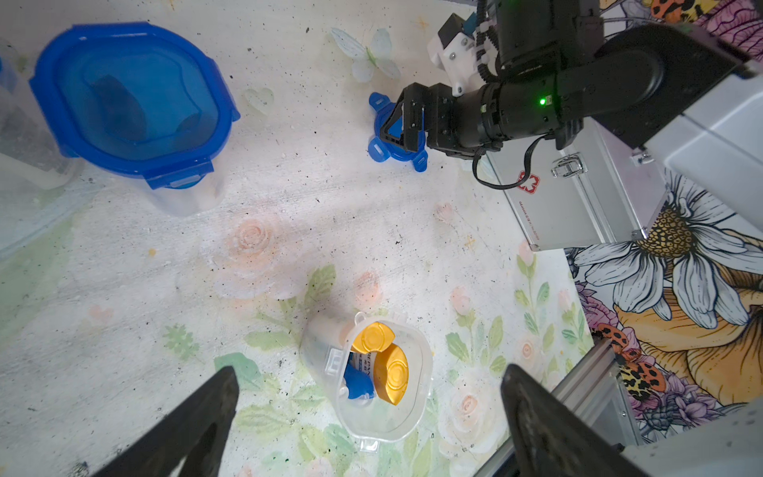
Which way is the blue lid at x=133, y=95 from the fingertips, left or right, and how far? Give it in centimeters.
It's 13.2 cm left.

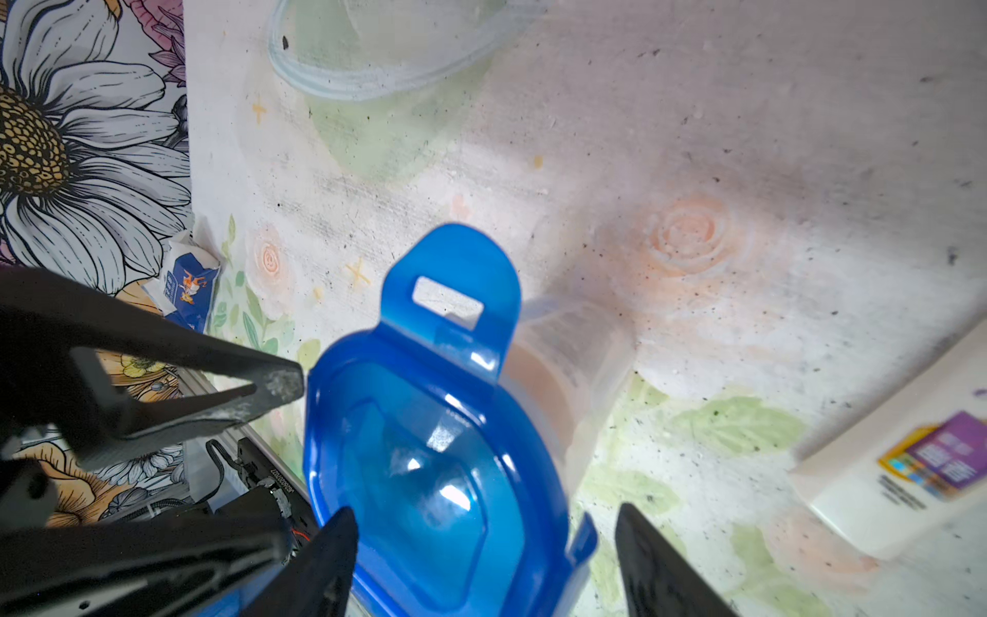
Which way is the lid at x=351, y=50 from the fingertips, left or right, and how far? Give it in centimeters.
It's 10.2 cm left.

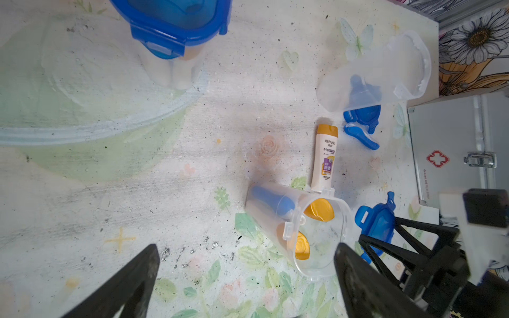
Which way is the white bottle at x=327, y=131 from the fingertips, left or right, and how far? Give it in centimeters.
It's 14.8 cm right.

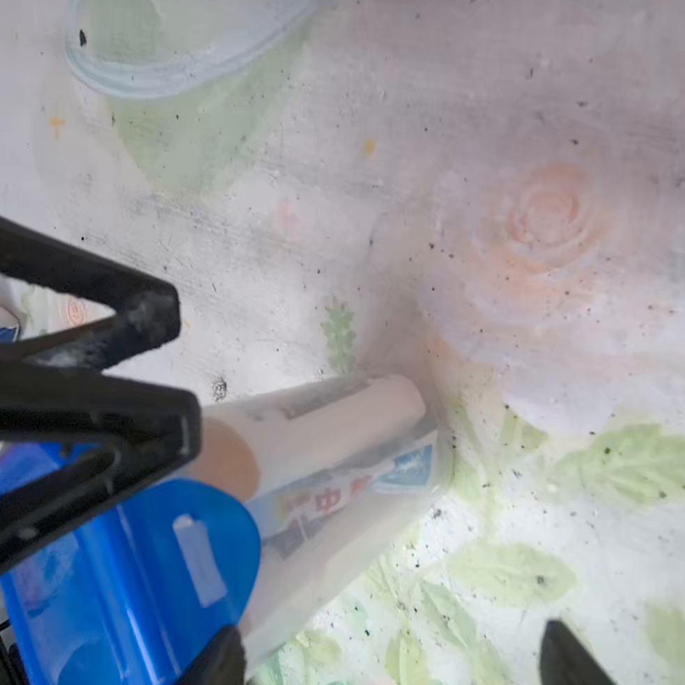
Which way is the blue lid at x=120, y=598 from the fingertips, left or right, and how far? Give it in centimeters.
It's 5.8 cm left.

